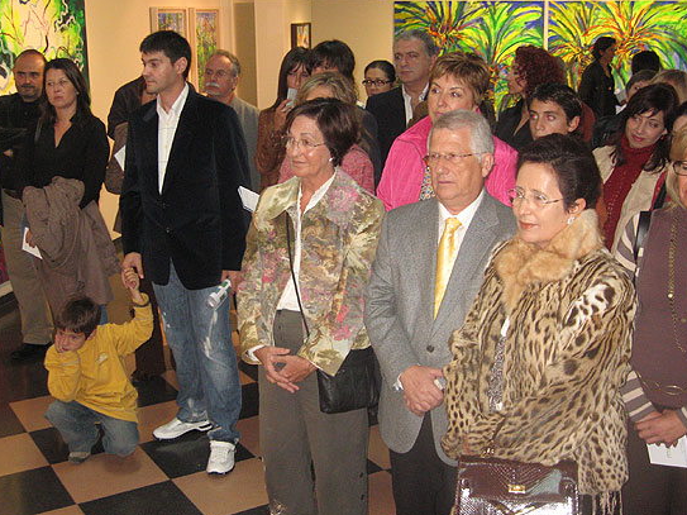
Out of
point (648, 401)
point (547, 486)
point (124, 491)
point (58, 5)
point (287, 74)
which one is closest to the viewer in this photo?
point (547, 486)

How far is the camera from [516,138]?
453 cm

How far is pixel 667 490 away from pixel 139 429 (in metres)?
2.72

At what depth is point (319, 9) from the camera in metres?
12.6

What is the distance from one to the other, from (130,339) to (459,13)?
9.43 m

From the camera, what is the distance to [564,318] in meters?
1.98

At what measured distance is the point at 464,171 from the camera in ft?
7.81

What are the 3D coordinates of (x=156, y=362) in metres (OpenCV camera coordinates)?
(-1.11, 0.62, 4.78)

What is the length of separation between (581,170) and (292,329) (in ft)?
3.79

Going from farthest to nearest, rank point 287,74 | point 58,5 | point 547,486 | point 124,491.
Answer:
point 58,5, point 287,74, point 124,491, point 547,486

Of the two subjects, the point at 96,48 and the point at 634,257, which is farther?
the point at 96,48

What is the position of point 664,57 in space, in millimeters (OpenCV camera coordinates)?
(4653, -2894, 11442)

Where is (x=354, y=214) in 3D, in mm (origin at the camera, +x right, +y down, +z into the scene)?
(39, -147, 2715)

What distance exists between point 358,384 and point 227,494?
1177 mm

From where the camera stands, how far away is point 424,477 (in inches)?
97.2

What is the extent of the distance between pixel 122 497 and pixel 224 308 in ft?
3.07

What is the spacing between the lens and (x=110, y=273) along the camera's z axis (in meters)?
4.79

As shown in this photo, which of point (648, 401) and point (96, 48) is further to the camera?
point (96, 48)

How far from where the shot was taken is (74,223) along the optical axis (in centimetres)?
455

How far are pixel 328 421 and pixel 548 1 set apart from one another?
10.3m

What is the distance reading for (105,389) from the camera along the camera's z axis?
3.77 meters

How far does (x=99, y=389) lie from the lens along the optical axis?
3.77 m

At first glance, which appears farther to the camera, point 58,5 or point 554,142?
point 58,5
